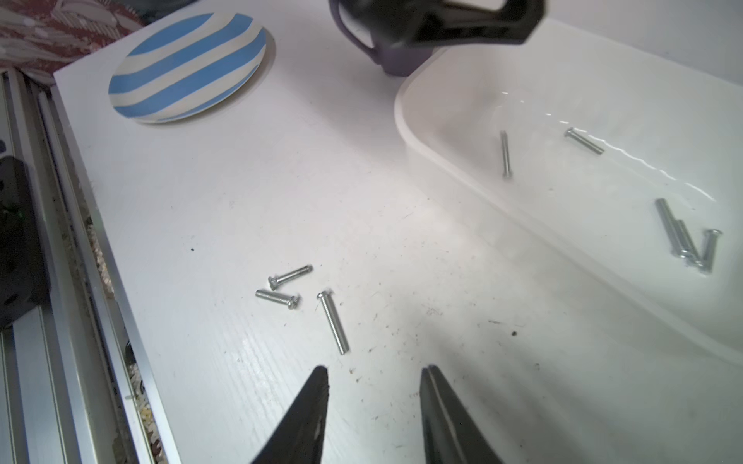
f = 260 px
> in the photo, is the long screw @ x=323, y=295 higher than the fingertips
Yes.
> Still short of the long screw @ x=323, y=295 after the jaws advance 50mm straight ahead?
yes
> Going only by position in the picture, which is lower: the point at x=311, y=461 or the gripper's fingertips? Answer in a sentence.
The point at x=311, y=461 is lower in the picture.
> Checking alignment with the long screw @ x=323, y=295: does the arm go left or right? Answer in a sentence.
The lateral correction needed for the long screw @ x=323, y=295 is to the left.
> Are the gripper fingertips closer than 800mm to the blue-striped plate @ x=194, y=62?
yes
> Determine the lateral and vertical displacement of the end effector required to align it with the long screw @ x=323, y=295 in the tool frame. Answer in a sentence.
The alignment correction needed for the long screw @ x=323, y=295 in the end effector's frame is 37mm left and 38mm down.
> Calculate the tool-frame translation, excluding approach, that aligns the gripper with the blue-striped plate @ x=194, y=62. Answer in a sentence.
In the gripper frame, pointing the fingers straight at the blue-striped plate @ x=194, y=62 calls for a shift of 232mm left and 119mm up.
